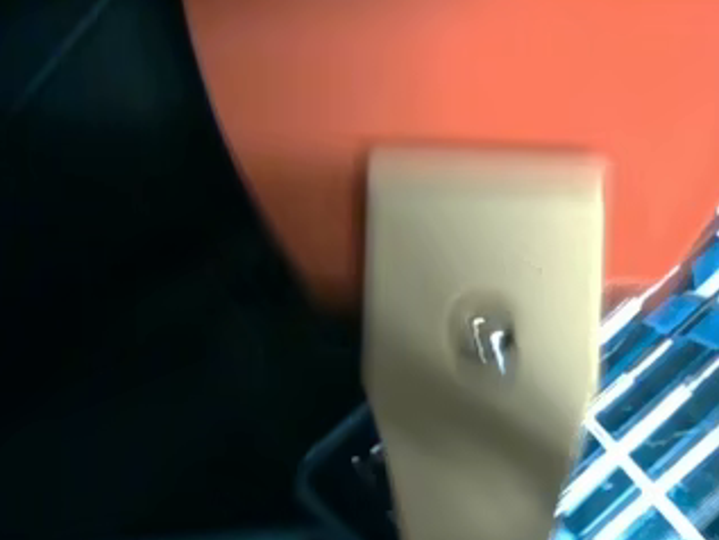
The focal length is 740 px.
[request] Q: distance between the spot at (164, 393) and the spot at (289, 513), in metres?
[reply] Approx. 0.032 m
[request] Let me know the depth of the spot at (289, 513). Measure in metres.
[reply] Approx. 0.142 m
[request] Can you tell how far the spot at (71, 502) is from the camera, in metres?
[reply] Approx. 0.145 m
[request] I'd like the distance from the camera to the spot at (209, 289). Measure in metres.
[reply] Approx. 0.144 m
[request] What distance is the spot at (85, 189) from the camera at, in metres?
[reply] Approx. 0.146 m
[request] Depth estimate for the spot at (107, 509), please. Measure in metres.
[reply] Approx. 0.145 m
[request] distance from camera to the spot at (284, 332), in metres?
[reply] Approx. 0.143 m
